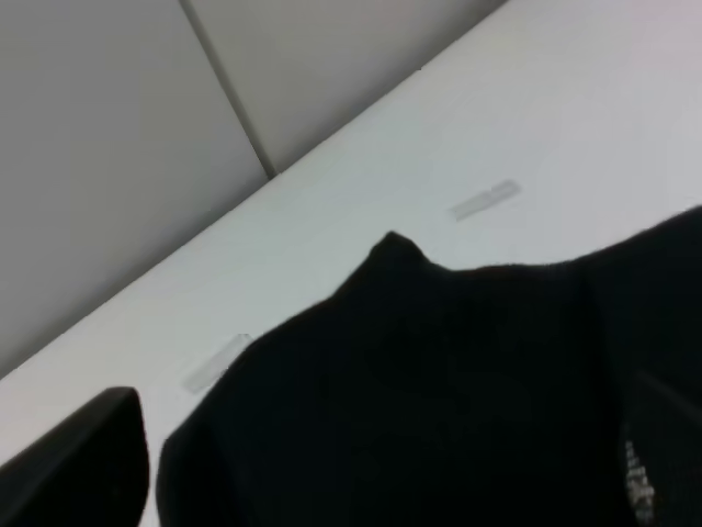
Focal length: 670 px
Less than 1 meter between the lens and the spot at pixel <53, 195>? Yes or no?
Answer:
yes
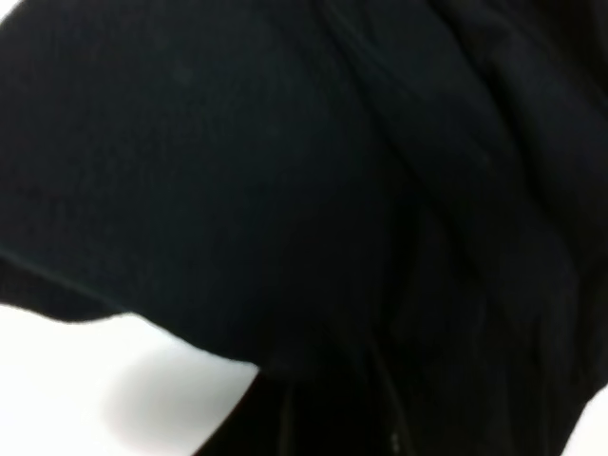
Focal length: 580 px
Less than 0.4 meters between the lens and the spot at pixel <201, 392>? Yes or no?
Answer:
yes
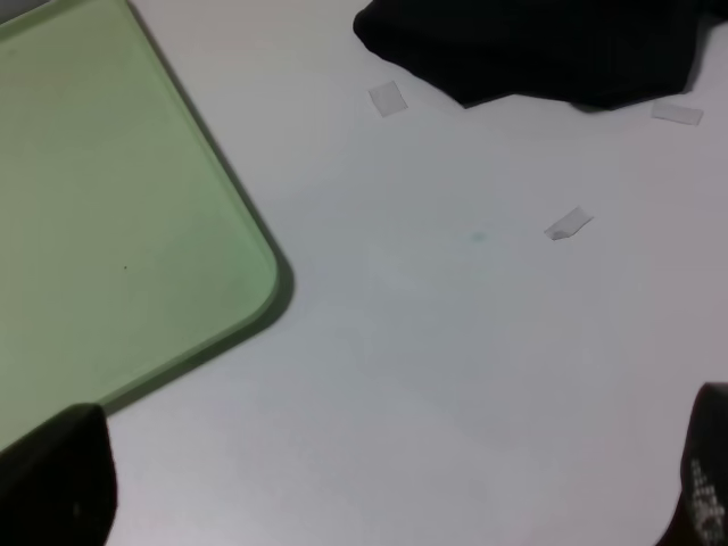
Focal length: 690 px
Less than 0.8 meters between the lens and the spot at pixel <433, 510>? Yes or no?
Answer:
yes
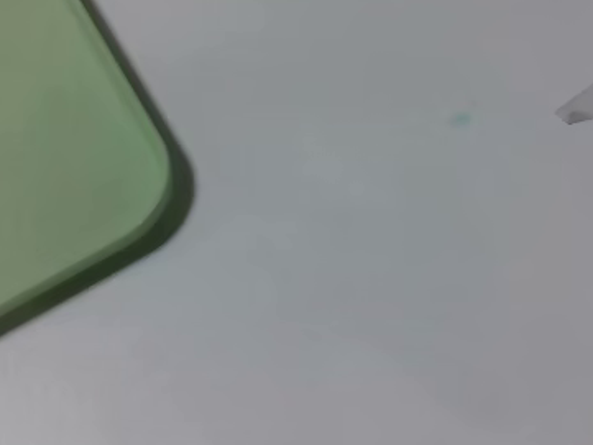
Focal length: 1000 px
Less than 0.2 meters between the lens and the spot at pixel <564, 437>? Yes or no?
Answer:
no
